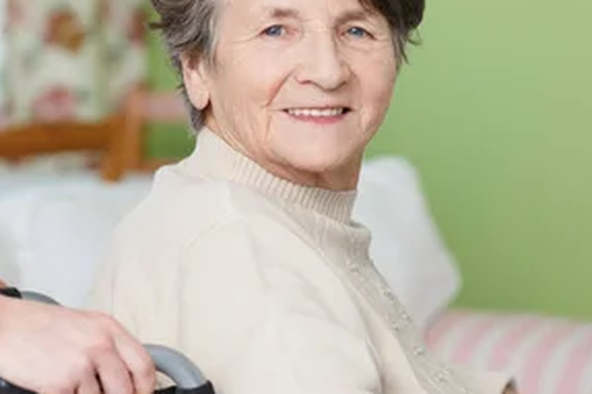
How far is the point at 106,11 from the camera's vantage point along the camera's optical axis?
164 inches

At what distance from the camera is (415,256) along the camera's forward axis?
2.85m

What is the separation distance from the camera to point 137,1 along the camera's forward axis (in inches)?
166

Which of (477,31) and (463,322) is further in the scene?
(477,31)

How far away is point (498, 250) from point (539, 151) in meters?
0.23

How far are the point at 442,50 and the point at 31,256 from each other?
5.05 ft

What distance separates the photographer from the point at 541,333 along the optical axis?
2.78 metres

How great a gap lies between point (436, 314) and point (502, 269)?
90 cm

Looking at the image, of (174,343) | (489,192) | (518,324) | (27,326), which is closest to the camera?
(27,326)

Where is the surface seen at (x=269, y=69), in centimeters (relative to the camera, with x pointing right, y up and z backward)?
(-2, 11, -149)

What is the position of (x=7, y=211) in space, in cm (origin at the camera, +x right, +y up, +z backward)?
(-43, -2, -261)

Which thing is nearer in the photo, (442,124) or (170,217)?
(170,217)

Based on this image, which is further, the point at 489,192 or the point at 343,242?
the point at 489,192

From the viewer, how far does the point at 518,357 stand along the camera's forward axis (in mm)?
2736

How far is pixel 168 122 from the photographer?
4173mm

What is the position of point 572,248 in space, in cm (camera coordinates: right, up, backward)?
(57, -11, -367)

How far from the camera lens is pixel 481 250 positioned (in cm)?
380

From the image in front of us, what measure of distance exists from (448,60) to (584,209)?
46 cm

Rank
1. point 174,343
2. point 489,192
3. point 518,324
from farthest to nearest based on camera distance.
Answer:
point 489,192 → point 518,324 → point 174,343

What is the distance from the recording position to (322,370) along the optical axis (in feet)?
4.23

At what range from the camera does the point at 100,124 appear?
374cm

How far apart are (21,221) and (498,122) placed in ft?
4.76

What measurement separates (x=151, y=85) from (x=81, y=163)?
0.39 m
